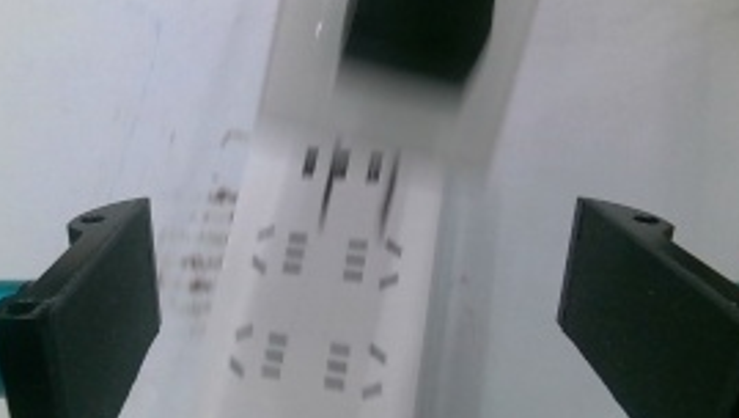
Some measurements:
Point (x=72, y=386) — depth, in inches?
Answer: In camera coordinates, point (x=72, y=386) has a depth of 2.9in.
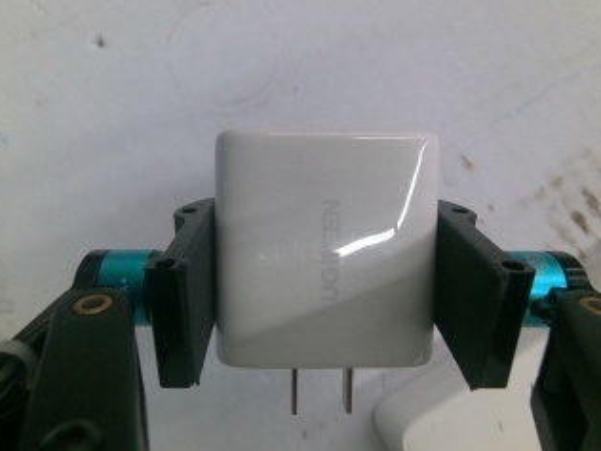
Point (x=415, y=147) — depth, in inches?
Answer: In camera coordinates, point (x=415, y=147) has a depth of 3.7in.
